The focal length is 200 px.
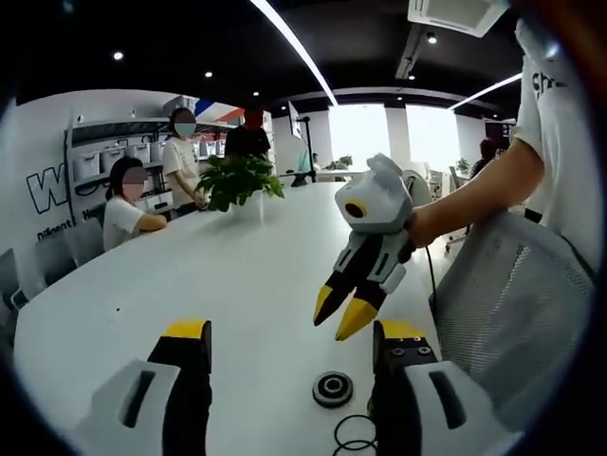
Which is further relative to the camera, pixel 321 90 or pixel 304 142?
pixel 321 90

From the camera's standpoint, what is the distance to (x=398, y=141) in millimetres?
4736

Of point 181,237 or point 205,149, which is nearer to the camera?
point 181,237

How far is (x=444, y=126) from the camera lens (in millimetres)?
4082

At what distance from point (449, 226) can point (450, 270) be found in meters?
0.089

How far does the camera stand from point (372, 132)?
486.0 centimetres

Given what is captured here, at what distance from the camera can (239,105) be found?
384.6cm

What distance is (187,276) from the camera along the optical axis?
42.4 centimetres

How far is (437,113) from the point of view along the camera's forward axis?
13.234 ft

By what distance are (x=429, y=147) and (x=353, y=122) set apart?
7.629ft

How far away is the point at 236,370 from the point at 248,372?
1.6cm

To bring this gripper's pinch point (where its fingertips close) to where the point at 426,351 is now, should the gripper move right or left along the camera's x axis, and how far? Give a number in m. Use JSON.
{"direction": "right", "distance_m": 0.052}

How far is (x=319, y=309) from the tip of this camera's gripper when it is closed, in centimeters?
10.8

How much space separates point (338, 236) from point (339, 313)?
1.087 feet

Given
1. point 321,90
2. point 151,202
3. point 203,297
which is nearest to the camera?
point 203,297

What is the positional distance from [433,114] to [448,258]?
485.3 cm

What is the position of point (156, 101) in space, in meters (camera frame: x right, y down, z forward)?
(-2.235, -2.028, 2.016)

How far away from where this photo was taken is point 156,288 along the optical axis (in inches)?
14.74

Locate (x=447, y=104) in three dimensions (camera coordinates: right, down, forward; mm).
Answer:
(4207, -3592, 3656)

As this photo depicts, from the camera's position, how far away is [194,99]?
272.3 centimetres

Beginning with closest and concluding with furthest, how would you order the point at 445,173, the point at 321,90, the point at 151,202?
the point at 151,202 → the point at 445,173 → the point at 321,90

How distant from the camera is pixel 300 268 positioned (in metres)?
0.440

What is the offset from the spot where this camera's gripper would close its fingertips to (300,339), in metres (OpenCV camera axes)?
(-0.002, 0.091, 0.134)

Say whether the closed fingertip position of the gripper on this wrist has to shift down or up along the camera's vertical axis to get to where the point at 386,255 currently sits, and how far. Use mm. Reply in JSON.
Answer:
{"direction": "up", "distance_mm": 34}

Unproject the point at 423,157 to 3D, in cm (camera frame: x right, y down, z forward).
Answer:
(350.5, -209.1, 460.0)

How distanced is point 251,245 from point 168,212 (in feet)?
7.123

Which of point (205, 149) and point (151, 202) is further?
point (205, 149)
